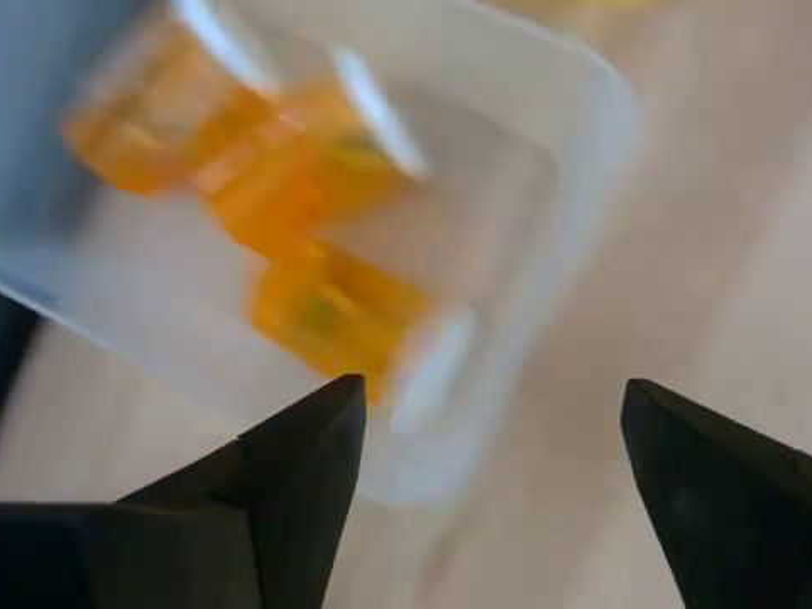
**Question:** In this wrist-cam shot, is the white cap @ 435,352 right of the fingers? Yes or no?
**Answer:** no

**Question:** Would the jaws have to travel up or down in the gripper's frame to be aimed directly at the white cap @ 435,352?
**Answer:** down

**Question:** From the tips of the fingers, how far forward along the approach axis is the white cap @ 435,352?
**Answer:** 3 in

